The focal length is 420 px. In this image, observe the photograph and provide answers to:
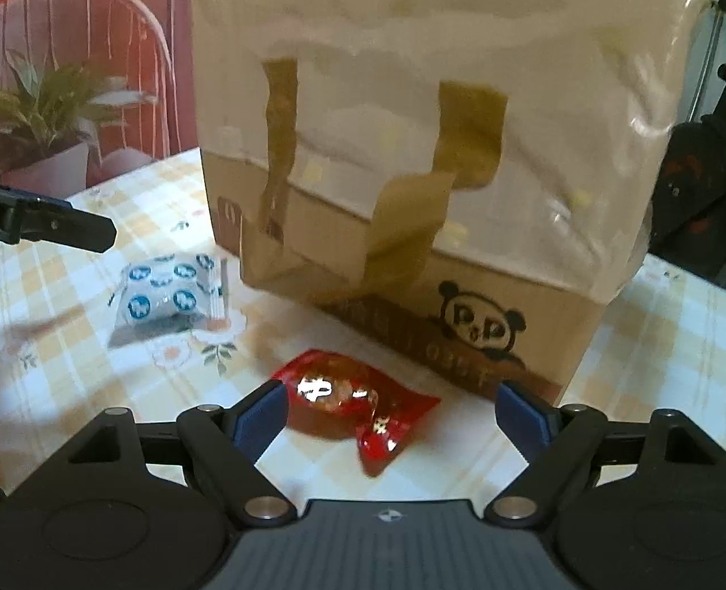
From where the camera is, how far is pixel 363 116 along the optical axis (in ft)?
0.59

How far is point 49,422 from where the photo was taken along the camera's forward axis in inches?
7.68

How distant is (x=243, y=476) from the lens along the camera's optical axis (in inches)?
2.64

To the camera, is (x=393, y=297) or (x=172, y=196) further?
(x=172, y=196)

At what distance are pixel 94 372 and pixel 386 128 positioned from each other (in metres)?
0.23

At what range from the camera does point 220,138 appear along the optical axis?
266mm

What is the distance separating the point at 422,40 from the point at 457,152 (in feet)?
0.16

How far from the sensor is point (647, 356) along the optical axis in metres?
0.24

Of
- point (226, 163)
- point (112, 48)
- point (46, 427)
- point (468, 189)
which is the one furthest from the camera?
point (112, 48)

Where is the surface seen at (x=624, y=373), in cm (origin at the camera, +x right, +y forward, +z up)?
(16.6, 23.0, -5.1)

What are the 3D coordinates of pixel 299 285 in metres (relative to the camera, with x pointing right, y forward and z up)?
(-0.032, 0.213, 0.005)

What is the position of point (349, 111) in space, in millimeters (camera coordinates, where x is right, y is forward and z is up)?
(-7, 182, 84)

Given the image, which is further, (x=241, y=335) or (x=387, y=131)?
(x=241, y=335)

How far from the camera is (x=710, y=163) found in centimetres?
84.4

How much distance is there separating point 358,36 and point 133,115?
0.50 m

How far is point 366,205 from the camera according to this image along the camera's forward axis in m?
0.20

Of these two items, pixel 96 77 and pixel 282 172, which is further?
pixel 96 77

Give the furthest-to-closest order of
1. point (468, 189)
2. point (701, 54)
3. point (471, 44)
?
point (701, 54)
point (468, 189)
point (471, 44)

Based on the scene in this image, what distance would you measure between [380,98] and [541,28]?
0.253 feet

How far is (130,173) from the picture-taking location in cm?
49.6

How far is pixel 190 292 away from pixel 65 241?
0.10 metres

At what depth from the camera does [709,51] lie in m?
0.91

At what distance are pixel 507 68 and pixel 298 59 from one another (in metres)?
0.11
